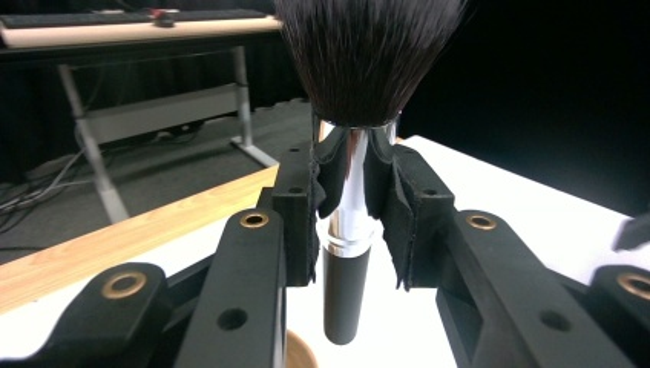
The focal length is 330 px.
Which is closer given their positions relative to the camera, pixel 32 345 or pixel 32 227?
pixel 32 345

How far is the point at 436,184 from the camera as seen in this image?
85 millimetres

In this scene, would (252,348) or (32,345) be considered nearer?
(252,348)

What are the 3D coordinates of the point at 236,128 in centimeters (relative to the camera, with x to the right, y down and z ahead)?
(-58.1, -37.1, 219.6)

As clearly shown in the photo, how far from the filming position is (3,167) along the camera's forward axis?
1510 mm

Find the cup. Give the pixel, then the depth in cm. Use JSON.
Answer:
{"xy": [298, 353], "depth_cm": 20.0}

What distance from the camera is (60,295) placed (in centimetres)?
31.0

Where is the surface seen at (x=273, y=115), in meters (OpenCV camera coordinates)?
(-0.367, -0.489, 2.380)

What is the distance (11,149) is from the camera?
1.503 m

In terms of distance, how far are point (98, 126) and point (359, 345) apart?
63.98 inches

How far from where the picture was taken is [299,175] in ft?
0.293

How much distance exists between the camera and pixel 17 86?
4.718 feet

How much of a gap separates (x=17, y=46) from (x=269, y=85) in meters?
1.634

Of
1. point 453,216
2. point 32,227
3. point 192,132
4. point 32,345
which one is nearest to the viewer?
point 453,216

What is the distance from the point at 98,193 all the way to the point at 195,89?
0.696m

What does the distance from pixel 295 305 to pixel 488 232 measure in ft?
0.882

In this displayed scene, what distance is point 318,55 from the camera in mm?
75

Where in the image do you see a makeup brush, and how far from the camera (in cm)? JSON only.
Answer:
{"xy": [353, 175], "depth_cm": 9.3}

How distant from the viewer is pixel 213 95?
1.744m
